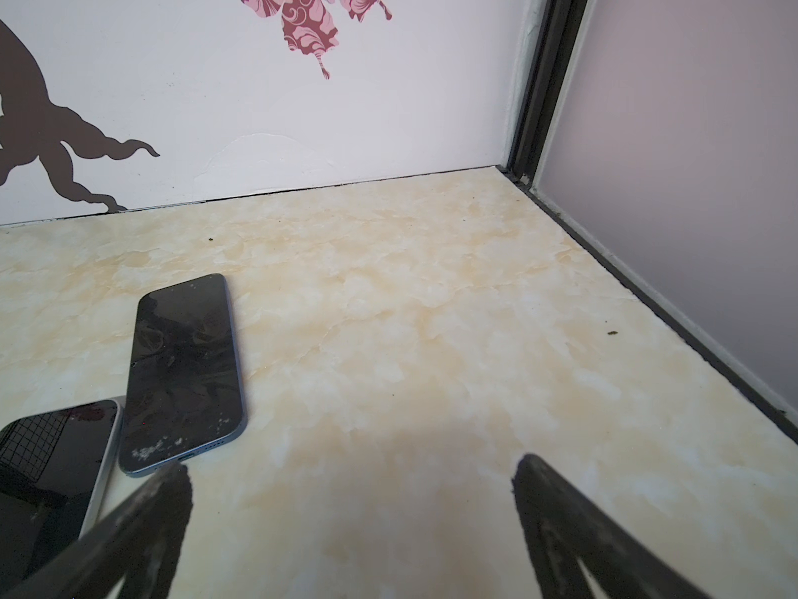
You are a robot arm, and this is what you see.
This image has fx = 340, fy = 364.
Input: To pick up the blue-edged phone at (183, 362), how wide is it across?
A: 6.4 inches
B: 3.0 inches
Output: B
Input: Checking: how far is the white-edged phone at (35, 466) from my camera right now?
A: 7.4 inches
B: 1.7 inches
C: 0.8 inches
D: 3.6 inches
Output: A
Input: What distance is the blue-edged phone at (183, 362) from the camera at?
A: 1.9 inches
B: 9.1 inches
C: 5.4 inches
D: 3.2 inches
Output: B
